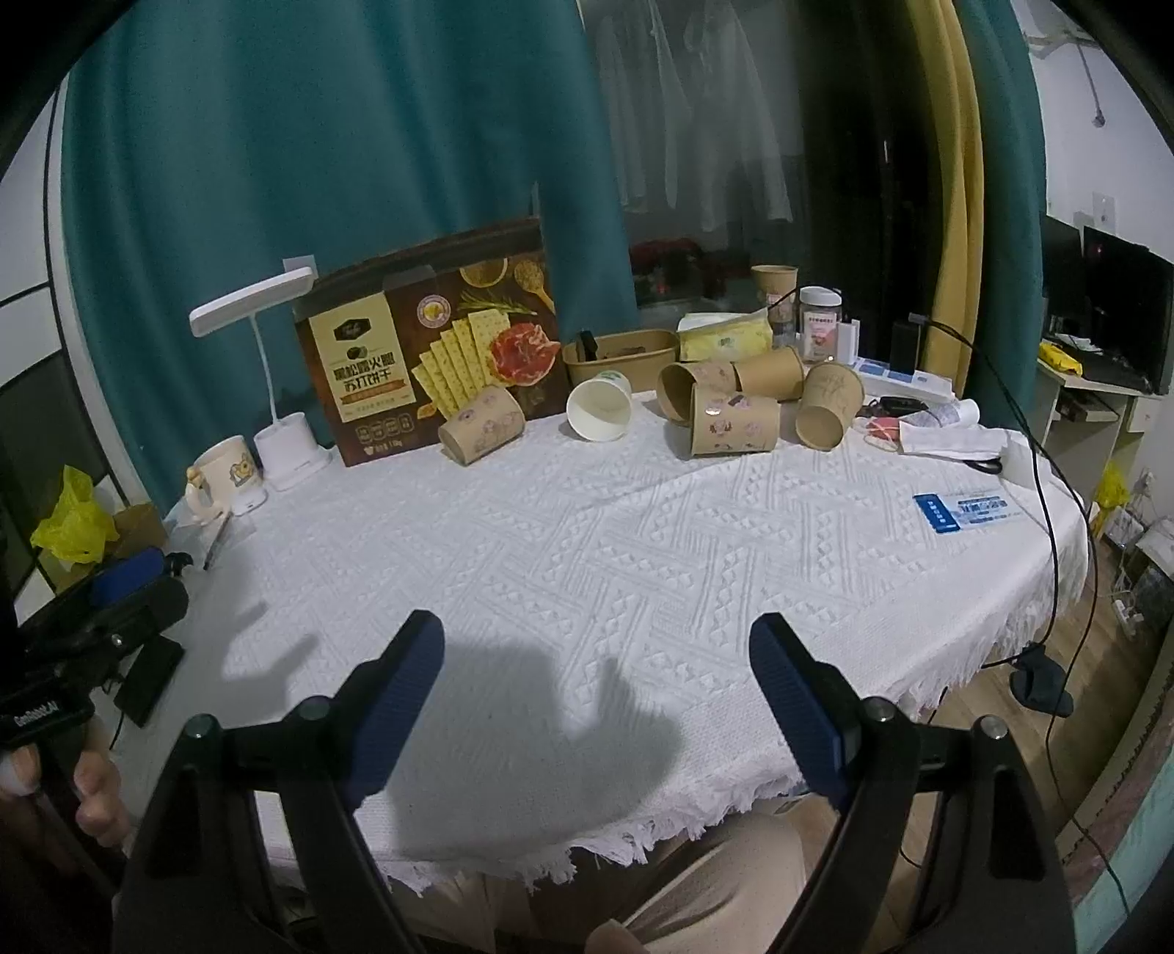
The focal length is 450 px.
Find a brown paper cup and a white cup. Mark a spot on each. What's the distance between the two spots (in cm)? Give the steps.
Brown paper cup: at (491, 419), depth ≈ 50.8 cm
White cup: at (226, 472), depth ≈ 50.1 cm
Offset across the image ≈ 42.4 cm
Depth offset = 50.8 - 50.1 = 0.7 cm
Distance = √(offset across the image² + depth offset²) = √(42.4² + 0.7²) = 42.4 cm
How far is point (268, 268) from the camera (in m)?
0.487
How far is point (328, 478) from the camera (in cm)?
55.3
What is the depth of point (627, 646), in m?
0.282
